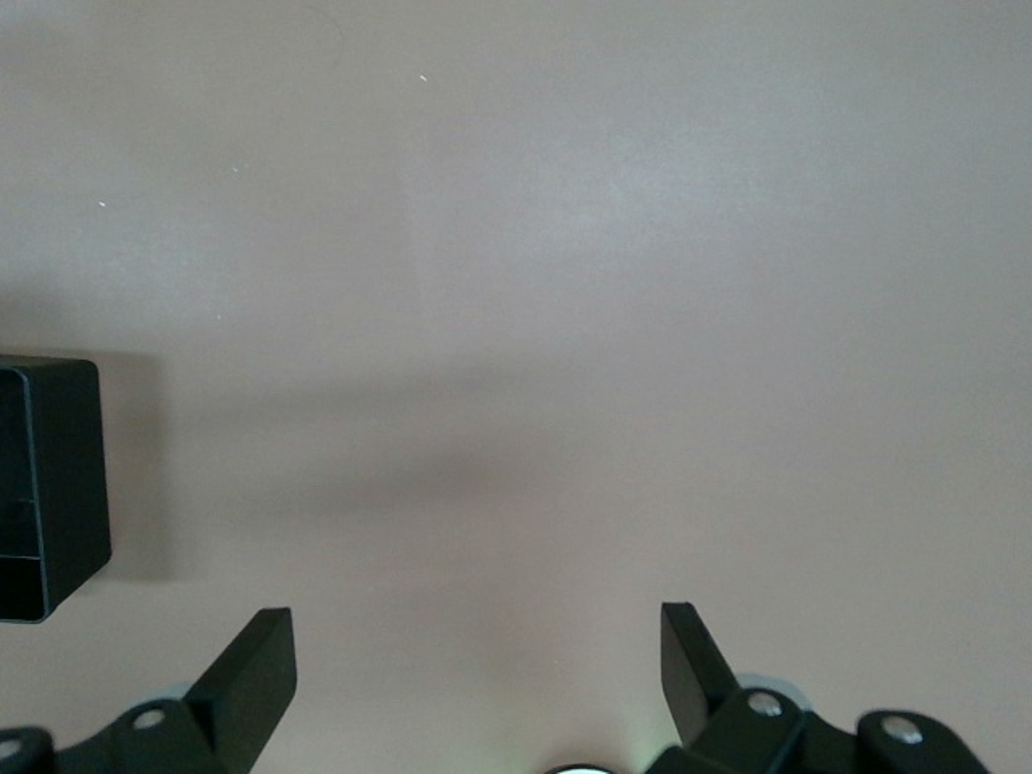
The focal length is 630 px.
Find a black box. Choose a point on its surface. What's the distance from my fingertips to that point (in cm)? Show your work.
Where the fingertips would meet: pixel (479, 616), depth: about 16.4 cm
Black box: pixel (55, 531), depth: about 57.0 cm
Forward = object depth - fingertip depth = 57.0 - 16.4 = 40.6 cm
Right of the fingertips: about -41.8 cm
Down from the fingertips: about 7.1 cm
Total distance = sqrt(forward^2 + right^2 + down^2) = sqrt(40.6^2 + (-41.8)^2 + 7.1^2) = 58.7 cm
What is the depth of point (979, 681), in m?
0.66
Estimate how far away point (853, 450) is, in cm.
62.2
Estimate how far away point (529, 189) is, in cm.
58.7
